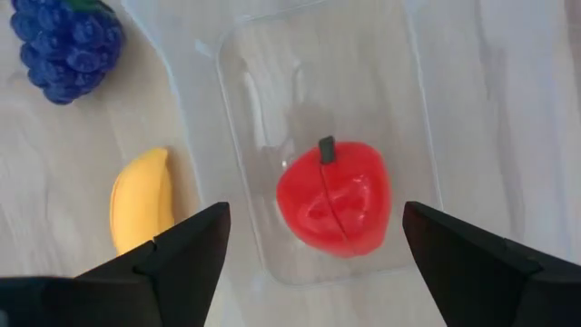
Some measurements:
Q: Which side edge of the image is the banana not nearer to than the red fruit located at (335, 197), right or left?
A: right
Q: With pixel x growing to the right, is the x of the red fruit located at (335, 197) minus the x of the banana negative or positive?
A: positive
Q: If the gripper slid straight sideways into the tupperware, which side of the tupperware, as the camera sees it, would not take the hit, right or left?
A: left
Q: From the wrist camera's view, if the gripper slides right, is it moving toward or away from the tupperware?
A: away from
